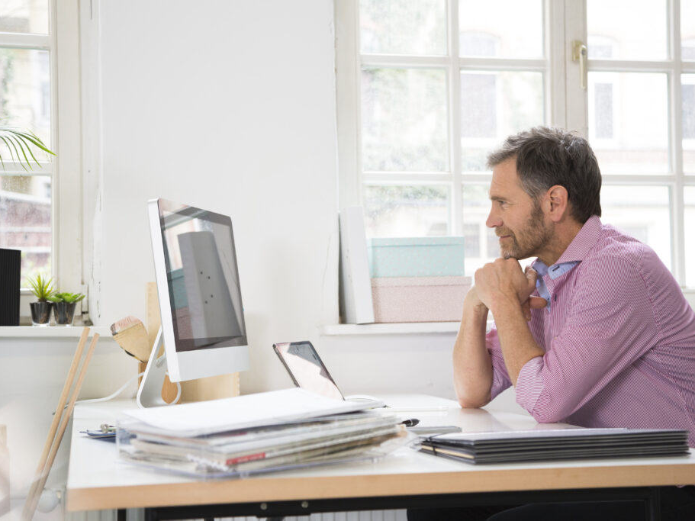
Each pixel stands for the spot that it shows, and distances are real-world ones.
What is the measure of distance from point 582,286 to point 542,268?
31cm

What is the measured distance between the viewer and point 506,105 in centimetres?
276

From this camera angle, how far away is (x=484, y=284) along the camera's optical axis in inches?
70.9

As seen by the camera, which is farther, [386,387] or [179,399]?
[386,387]

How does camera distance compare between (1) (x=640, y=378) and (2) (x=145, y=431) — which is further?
(1) (x=640, y=378)

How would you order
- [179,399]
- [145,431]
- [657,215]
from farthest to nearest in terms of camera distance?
1. [657,215]
2. [179,399]
3. [145,431]

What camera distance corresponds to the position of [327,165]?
237cm

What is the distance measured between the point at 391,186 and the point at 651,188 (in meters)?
1.00

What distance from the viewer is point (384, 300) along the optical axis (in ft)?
7.74

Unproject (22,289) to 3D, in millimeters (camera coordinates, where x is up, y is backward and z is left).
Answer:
(-93, -2392, 1041)

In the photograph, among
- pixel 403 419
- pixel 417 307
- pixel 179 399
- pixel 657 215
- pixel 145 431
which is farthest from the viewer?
pixel 657 215

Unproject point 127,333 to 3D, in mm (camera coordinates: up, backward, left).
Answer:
(-181, -1846, 544)

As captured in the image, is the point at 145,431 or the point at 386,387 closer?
the point at 145,431

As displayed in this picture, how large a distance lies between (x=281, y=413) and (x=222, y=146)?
150 centimetres

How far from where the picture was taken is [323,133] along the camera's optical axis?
238 cm

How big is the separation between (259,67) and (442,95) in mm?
718

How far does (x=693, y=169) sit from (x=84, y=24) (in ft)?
7.38

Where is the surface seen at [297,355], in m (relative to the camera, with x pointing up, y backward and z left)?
(-0.21, -1.68, 0.11)

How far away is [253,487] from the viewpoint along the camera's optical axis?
2.89 ft

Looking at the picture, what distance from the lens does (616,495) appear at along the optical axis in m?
1.00

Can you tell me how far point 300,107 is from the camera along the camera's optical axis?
238 cm

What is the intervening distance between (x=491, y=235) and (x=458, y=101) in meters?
0.49

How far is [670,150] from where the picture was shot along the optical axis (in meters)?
2.84
